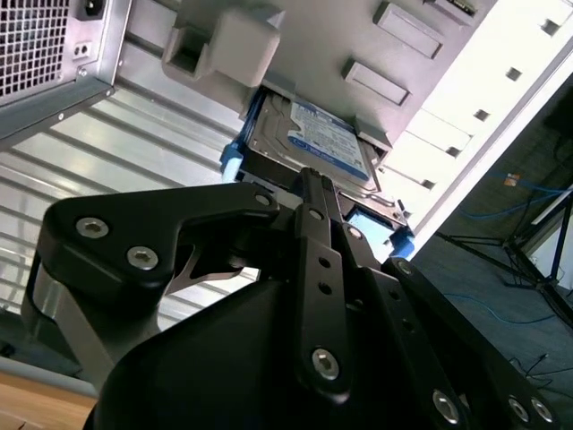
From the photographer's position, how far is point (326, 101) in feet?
1.02

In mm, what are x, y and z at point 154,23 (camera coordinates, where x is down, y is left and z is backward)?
(-157, 109, -292)

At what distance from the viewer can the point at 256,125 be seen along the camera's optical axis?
205 millimetres

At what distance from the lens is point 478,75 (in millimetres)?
303

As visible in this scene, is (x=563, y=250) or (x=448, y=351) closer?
(x=448, y=351)

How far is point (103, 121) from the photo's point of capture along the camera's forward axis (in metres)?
0.34

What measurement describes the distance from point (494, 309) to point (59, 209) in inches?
70.54

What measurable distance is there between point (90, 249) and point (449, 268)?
1.54 metres

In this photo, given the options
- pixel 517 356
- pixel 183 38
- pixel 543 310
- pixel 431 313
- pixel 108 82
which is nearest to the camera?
pixel 431 313

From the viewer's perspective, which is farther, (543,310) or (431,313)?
(543,310)

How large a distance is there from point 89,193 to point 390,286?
0.38 m

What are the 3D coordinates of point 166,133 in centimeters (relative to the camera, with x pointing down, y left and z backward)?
(-7.7, 11.6, -34.2)

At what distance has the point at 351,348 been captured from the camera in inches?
2.89

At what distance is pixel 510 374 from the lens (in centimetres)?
8.7

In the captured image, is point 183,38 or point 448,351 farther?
point 183,38

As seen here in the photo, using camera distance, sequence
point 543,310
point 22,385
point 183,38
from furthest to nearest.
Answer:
point 543,310, point 22,385, point 183,38

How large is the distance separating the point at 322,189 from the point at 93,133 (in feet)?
0.96

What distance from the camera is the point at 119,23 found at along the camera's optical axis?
0.930 ft

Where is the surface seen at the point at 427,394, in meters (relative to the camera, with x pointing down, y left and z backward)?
(0.034, -0.027, -0.066)

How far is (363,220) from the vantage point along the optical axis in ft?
0.65

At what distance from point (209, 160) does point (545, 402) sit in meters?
0.32

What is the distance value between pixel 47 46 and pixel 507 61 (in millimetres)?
348

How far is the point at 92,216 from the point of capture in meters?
0.08
